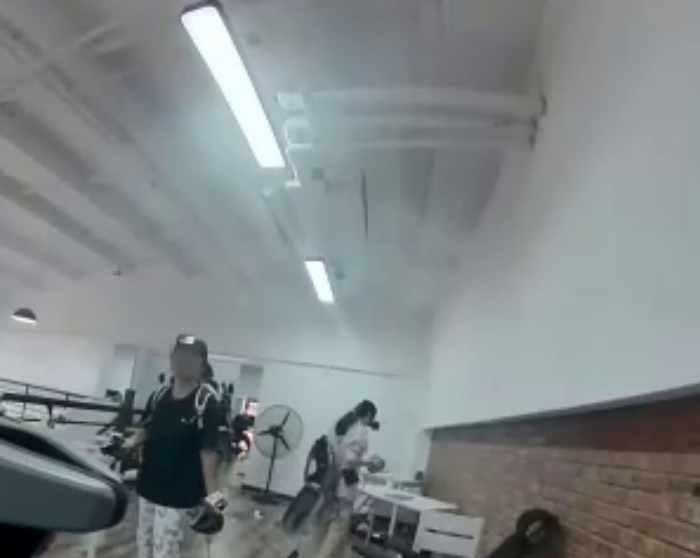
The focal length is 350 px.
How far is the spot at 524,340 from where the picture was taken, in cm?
193.4 centimetres
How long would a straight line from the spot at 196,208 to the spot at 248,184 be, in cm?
86.9 centimetres
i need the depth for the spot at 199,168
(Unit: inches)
132.4 inches
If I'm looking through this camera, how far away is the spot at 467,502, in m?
2.590 metres
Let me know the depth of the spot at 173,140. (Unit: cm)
297.1 centimetres
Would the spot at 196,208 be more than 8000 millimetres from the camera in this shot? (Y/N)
N
